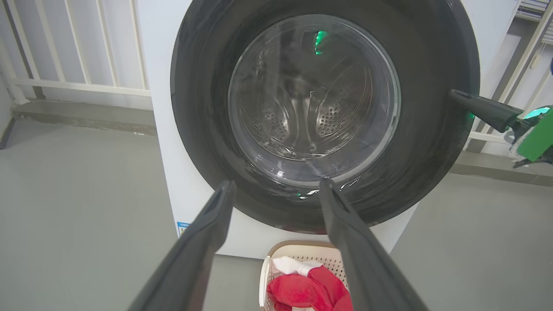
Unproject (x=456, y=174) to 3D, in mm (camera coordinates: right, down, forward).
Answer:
(1035, 134, 1190)

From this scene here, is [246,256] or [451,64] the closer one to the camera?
[451,64]

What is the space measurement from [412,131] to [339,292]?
0.340 meters

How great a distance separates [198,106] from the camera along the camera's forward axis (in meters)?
0.377

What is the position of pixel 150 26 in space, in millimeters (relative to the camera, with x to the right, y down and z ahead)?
(-205, -203, 335)

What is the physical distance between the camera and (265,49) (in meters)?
0.363

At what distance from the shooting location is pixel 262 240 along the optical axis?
0.559 m

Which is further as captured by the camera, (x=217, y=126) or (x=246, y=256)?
(x=246, y=256)

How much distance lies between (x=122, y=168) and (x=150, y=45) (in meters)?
0.810

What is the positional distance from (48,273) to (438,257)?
1.145 metres

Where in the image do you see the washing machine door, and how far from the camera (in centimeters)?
(423,129), 35.8 centimeters

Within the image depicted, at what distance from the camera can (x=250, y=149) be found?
457 mm

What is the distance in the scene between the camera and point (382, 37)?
311 millimetres

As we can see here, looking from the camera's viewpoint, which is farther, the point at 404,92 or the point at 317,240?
the point at 317,240

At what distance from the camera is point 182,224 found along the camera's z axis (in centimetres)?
55.6

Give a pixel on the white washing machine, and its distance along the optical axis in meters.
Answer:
[160, 86], 0.379 meters

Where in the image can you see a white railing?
(86, 86)

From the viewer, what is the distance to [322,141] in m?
0.459

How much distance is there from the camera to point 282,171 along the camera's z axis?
1.548 ft

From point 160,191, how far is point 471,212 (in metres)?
1.320
